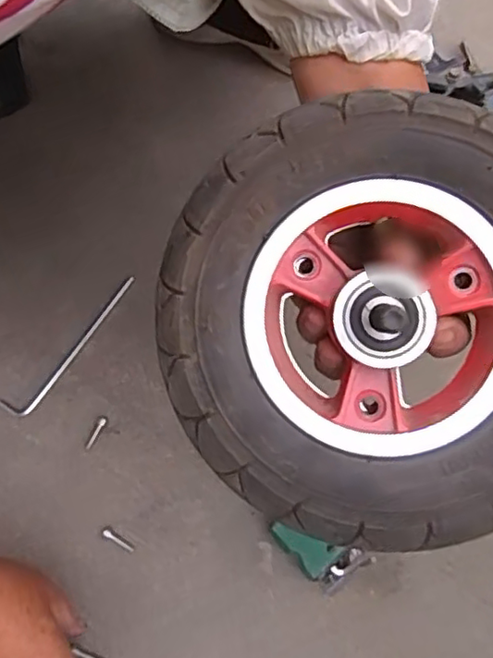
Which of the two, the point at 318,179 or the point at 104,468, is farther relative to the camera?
the point at 104,468

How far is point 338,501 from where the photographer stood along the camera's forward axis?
0.24 meters

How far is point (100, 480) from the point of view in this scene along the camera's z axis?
507 millimetres

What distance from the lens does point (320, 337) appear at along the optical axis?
26.4cm

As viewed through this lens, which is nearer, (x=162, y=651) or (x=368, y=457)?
(x=368, y=457)

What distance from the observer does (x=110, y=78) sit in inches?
24.41

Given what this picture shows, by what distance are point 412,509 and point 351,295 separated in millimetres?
84

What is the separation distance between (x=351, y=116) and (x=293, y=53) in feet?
0.39

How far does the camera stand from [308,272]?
0.25 meters

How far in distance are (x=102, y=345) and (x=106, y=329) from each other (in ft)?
0.05

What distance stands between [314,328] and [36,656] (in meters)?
0.27

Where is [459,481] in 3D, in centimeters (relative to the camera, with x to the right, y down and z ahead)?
(7.9, 5.7, 23.9)

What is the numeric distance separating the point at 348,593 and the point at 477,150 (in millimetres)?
379

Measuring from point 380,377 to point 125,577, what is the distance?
1.078ft

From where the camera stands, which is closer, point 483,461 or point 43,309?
point 483,461

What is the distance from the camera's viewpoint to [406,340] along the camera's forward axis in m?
0.23

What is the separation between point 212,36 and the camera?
0.64 metres

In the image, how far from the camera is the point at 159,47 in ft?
2.09

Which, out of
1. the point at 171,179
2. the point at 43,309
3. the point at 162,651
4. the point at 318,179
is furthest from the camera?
the point at 171,179

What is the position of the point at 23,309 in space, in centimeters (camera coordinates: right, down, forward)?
(-19.9, -1.8, 54.0)

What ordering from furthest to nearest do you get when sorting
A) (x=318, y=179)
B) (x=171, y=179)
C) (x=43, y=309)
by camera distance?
1. (x=171, y=179)
2. (x=43, y=309)
3. (x=318, y=179)

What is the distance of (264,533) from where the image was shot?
0.50m

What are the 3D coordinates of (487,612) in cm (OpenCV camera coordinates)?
(18.5, 21.7, 50.0)
